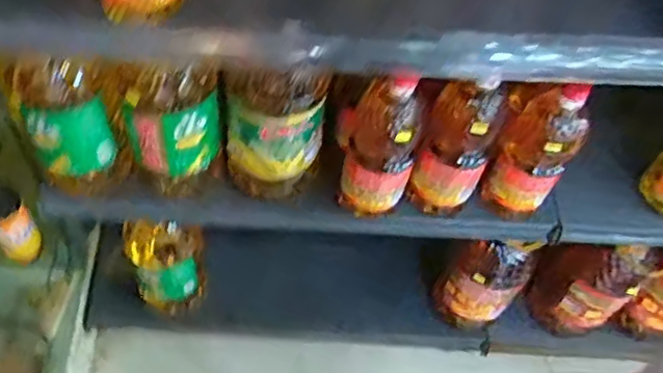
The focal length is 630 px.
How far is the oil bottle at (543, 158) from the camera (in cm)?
94.7
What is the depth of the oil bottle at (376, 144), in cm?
97.7
